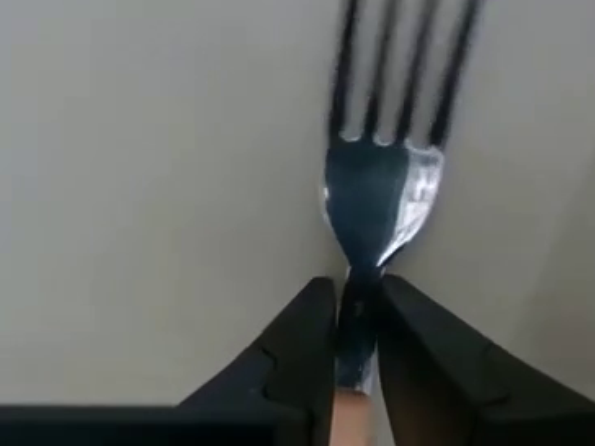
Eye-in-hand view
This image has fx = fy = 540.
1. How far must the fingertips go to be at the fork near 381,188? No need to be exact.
25 mm
